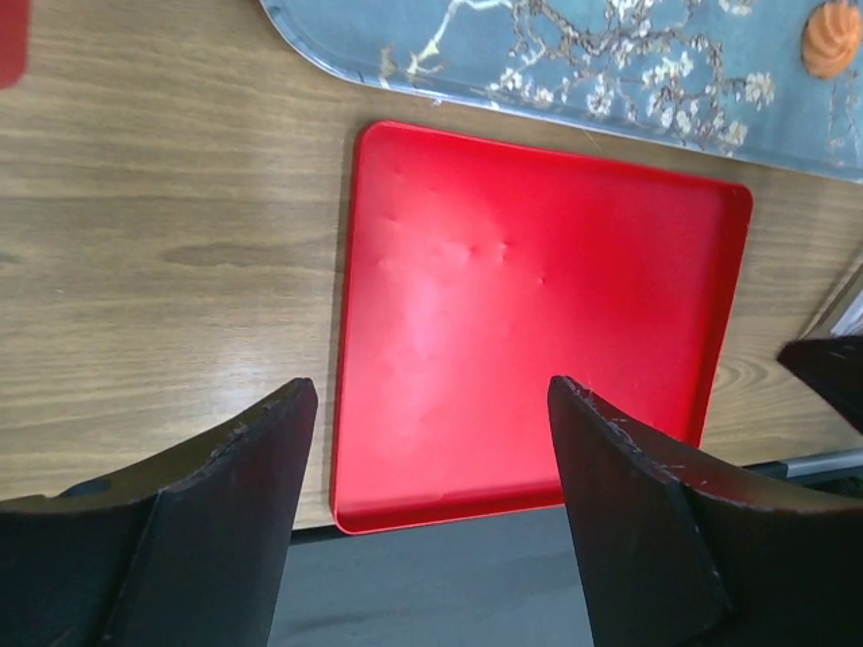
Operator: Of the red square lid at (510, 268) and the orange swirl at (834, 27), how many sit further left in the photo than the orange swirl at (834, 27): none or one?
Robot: one
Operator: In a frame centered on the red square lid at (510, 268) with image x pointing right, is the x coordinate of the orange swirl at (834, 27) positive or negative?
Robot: positive
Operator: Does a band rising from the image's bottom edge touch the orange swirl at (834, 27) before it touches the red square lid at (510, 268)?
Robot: no
